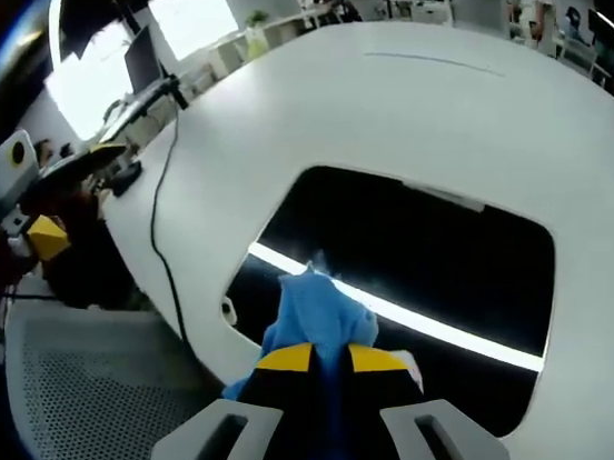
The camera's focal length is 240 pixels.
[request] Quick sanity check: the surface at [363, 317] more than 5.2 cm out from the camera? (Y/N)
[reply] Y
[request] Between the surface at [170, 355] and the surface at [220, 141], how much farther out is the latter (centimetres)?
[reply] My estimate is 16.5 cm.
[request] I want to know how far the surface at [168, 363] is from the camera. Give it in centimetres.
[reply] It's roughly 15.2 cm from the lens.
